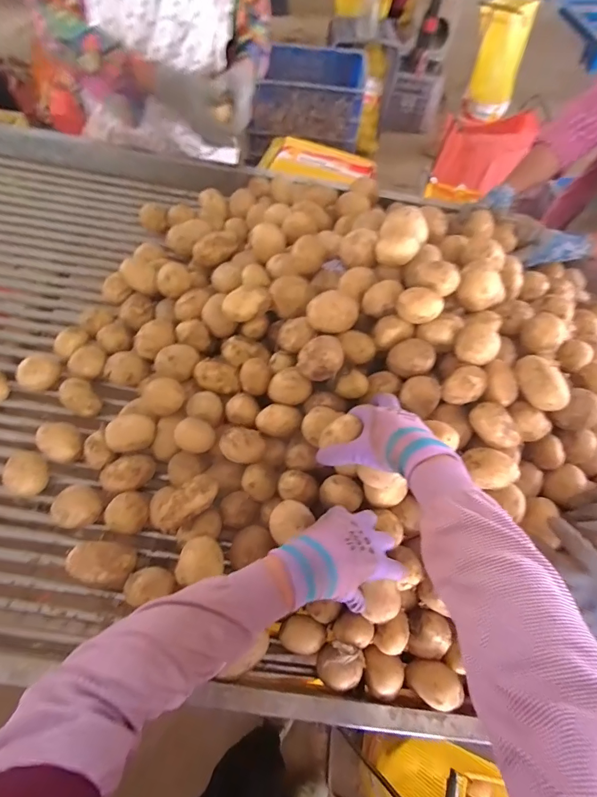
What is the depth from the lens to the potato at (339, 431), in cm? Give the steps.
Edge pixels: (317, 445), (360, 423)
Actual size across the view: about 6.1 cm
Size in pixels = sqrt((360 - 317)^2 + (445 - 423)^2) = 48 px
Focal length: about 390 px
Depth = focal length * actual size / size in pixels = 390 * 6.1 / 48 = 49.6 cm
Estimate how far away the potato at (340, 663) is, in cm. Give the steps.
Edge pixels: (340, 642), (340, 693)
Actual size across the view: about 6.2 cm
Size in pixels = 693 - 642 = 51 px
Depth = focal length * actual size / size in pixels = 390 * 6.2 / 51 = 47.4 cm
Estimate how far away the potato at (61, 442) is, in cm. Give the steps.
Edge pixels: (34, 442), (82, 442)
Actual size across the view: about 7.1 cm
Size in pixels = 82 - 34 = 48 px
Depth = focal length * actual size / size in pixels = 390 * 7.1 / 48 = 57.7 cm
